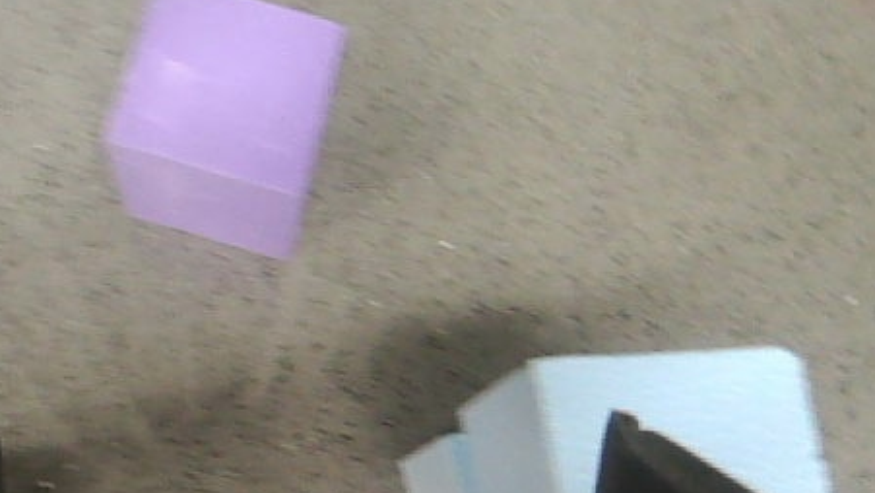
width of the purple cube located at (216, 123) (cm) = 6.0
